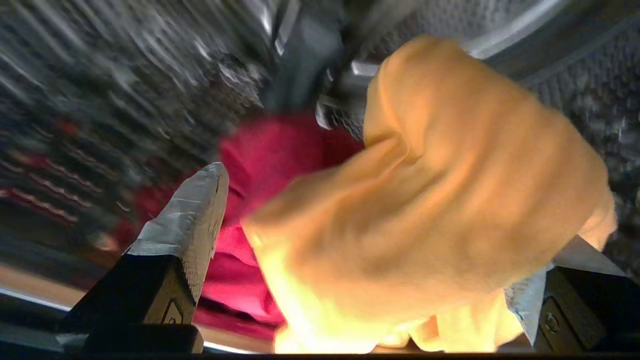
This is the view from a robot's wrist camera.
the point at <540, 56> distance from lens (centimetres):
38.5
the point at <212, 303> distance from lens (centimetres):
24.8
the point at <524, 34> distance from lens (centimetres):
40.3
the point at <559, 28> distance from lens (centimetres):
37.1
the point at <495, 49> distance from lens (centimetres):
42.6
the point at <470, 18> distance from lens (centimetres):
42.5
